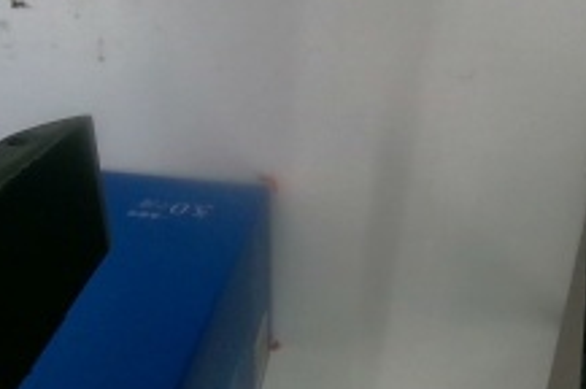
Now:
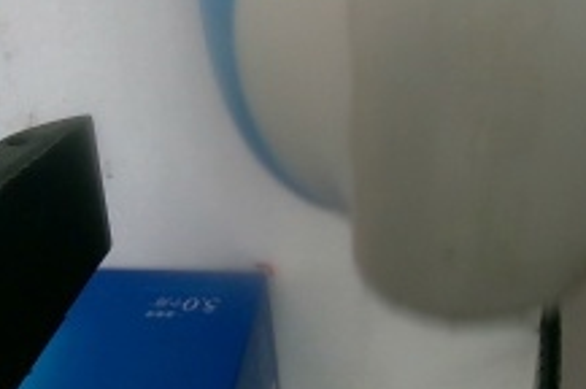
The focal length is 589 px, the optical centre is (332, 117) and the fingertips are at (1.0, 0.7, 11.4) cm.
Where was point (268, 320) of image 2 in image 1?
[266, 239]
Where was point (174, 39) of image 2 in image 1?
out of view
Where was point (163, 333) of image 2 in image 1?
[146, 239]
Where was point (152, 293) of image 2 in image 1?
[140, 196]
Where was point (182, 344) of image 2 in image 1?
[164, 255]
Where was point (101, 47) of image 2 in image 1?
out of view
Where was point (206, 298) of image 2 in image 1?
[198, 204]
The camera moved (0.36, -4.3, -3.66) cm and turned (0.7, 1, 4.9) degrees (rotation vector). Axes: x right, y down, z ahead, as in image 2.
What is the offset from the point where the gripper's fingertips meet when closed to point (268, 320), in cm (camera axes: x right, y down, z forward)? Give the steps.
Match in image 1: (266, 239)
Lens distortion: small
With the camera's turn undone = (266, 239) rotated by (-0.7, -1, -4.9) degrees = (266, 252)
Parallax in y = 252 - 320 = -68 px
Pixels from centre = 252 - 117 = 135 px
Depth = (focal length * move down - pixels from centre * move ahead) / parallax = (589 * (-4.3) - 135 * (-3.66)) / (-68) = (-2532.7 - (-494.1)) / (-68) = -2038.6 / (-68) = 30.0 cm
Right of the camera = (x - centre x) * depth / focal length = (268 - 332) * 30.0 / 589 = -3.3 cm
Down from the camera = (y - centre y) * depth / focal length = (320 - 117) * 30.0 / 589 = 10.3 cm
From the fingertips = (right, down, depth) - fingertips = (-3.3, 10.3, 30.0) - (1.0, 0.7, 11.4) = (-4.3, 9.6, 18.6) cm
Would the fingertips close on that exact spot? no
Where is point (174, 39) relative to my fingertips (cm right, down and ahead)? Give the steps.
Match in image 1: out of view, so can't triangulate
Depth ~ 26.9 cm
Right of the camera = (x - centre x) * depth / focal length = (174 - 332) * 26.9 / 589 = -7.2 cm
Down from the camera = (y - centre y) * depth / focal length = (39 - 117) * 26.9 / 589 = -3.6 cm
From the fingertips = (right, down, depth) - fingertips = (-7.2, -3.6, 26.9) - (1.0, 0.7, 11.4) = (-8.2, -4.3, 15.5) cm
Would the fingertips close on that exact spot? no
